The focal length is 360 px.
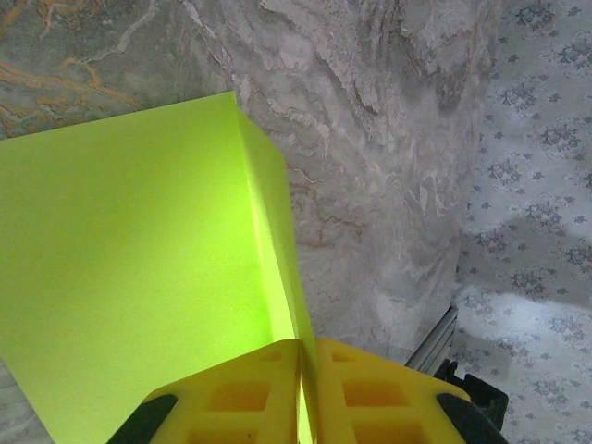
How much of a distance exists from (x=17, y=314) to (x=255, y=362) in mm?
65

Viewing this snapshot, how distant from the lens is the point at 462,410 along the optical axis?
0.059 metres

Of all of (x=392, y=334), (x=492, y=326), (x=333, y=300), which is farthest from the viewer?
(x=492, y=326)

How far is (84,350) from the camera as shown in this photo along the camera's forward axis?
0.106 metres

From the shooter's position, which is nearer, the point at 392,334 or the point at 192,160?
the point at 192,160

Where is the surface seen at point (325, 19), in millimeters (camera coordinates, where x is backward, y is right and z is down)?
(-172, 12, -97)

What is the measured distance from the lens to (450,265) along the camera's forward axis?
531 mm

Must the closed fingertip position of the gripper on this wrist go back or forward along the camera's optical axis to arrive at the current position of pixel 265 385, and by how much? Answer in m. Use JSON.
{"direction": "back", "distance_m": 0.023}

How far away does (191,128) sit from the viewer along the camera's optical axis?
0.118 metres

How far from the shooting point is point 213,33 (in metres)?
0.123

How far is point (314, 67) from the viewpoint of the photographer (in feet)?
0.570

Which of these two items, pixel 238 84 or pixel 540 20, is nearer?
pixel 238 84

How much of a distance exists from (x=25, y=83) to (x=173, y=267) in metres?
0.065

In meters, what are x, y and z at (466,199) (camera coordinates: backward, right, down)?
(-0.524, 0.241, -0.034)

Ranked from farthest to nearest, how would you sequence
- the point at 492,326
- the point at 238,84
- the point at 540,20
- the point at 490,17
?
the point at 492,326 > the point at 540,20 > the point at 490,17 > the point at 238,84

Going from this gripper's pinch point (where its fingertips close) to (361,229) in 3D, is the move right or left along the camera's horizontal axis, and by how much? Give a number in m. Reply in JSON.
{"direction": "right", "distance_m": 0.041}

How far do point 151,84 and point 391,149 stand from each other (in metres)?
0.196

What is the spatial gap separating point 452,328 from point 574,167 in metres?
0.325

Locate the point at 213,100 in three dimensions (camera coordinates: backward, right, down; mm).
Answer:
(-124, -30, -42)

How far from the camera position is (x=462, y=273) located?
639 mm

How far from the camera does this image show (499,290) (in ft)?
1.988

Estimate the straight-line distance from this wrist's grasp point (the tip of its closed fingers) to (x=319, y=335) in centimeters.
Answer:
14.4

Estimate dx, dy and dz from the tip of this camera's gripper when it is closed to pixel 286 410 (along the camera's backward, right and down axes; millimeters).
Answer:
(33, -4, -4)

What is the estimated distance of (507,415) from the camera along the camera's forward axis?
62.6 cm

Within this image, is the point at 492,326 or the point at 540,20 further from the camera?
the point at 492,326

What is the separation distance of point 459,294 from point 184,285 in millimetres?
623

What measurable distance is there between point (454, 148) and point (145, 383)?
0.397 metres
